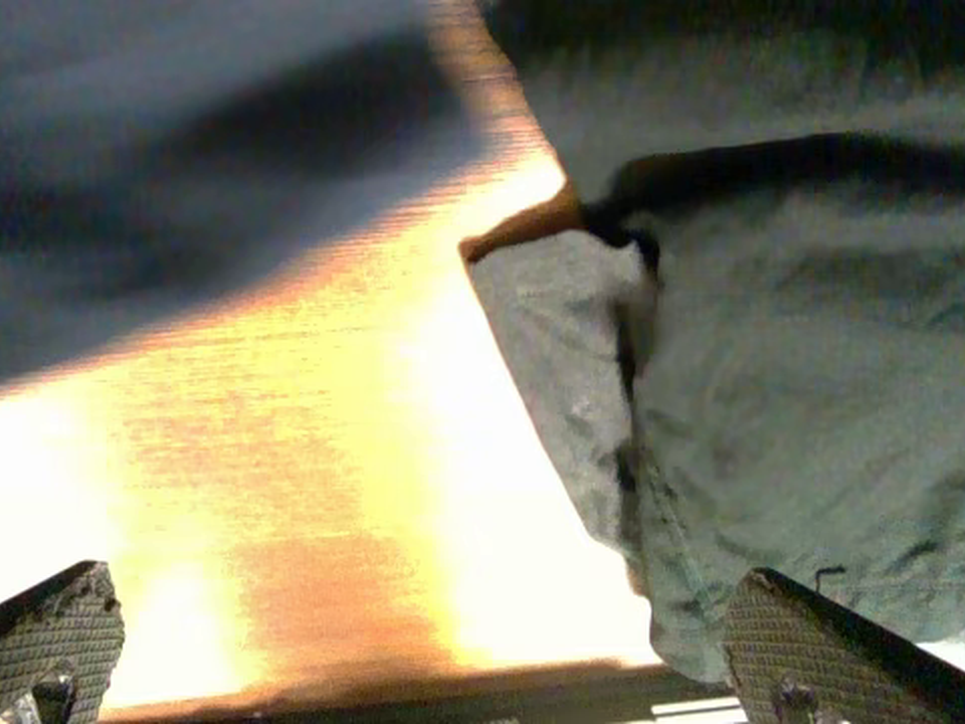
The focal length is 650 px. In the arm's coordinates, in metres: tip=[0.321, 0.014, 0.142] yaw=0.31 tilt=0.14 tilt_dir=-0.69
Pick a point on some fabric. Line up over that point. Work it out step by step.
Fabric: at (845, 425)
Spot straight below the gripper: (390, 230)
Error right in the picture ≈ 0.164 m
Error up in the picture ≈ -0.064 m
Picture right, in the arm's axes = (cos(yaw), sin(yaw)) = (cos(0.31), sin(0.31)) = (0.952, 0.305)
Picture up, in the arm's axes = (-sin(yaw), cos(yaw)) = (-0.305, 0.952)
Move = error right × picture right + error up × picture up = 0.164 × (0.952, 0.305) + (-0.064) × (-0.305, 0.952) = (0.176, -0.011) m
Target = tip + move = (0.321, 0.014) + (0.176, -0.011) = (0.497, 0.003) m
Distance to move = √(0.176² + (-0.011)²) = 0.176 m
Lined up before moving (within 0.02 m)? 0.176 ≥ 0.02, so no
